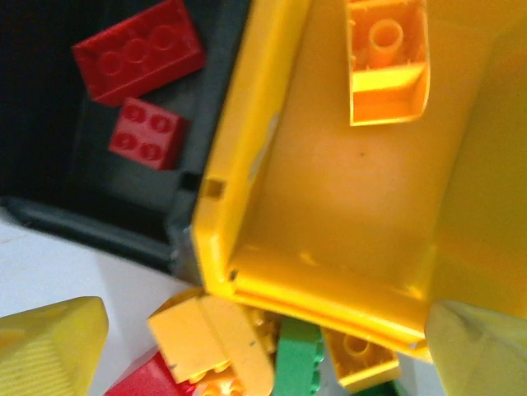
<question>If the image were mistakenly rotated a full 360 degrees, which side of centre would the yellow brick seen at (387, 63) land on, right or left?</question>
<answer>right</answer>
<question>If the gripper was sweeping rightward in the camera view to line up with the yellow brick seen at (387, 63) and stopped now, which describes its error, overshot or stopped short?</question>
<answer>stopped short</answer>
